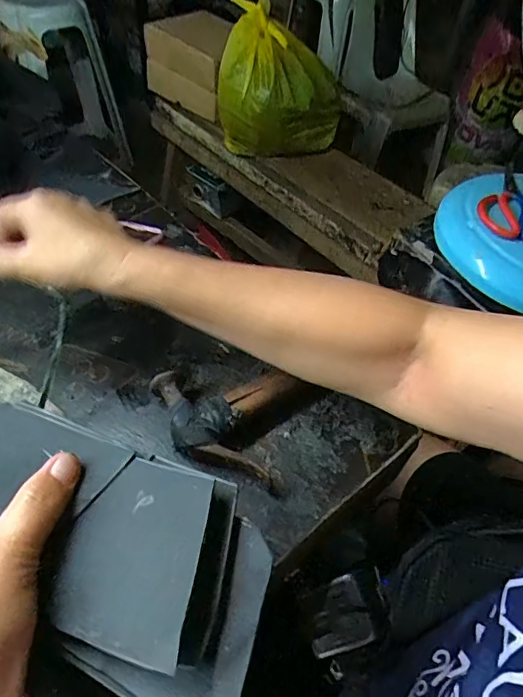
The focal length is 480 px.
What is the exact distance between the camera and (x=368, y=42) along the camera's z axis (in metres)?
2.10

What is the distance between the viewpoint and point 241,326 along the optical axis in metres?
0.35

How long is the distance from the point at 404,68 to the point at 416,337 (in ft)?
7.69

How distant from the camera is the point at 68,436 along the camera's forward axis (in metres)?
0.25

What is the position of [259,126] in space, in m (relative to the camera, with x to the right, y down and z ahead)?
(-0.004, -0.505, 1.114)

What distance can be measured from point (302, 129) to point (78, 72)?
1.31 m

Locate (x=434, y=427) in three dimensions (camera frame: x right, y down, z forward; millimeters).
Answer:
(119, 55, 326)

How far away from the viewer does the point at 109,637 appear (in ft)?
0.59

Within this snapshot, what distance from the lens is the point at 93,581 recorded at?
20.0 cm

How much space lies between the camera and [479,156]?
186.8cm

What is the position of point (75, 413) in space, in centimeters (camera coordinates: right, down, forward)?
(-15.1, 5.3, 38.7)

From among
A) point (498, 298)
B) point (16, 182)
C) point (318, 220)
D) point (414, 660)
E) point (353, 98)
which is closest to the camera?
point (414, 660)

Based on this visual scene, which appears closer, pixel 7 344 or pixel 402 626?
pixel 402 626

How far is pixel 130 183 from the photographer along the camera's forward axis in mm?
601

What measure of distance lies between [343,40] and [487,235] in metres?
1.84

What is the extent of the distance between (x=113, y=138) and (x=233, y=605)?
90.27 inches

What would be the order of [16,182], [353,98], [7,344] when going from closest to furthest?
1. [7,344]
2. [16,182]
3. [353,98]

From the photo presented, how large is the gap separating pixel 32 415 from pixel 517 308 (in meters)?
0.58

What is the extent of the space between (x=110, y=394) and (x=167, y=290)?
0.12 meters

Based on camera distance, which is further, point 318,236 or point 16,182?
point 318,236

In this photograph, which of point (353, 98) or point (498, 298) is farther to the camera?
point (353, 98)

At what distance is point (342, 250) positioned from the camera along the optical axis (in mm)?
1056

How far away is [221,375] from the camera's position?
1.370 ft
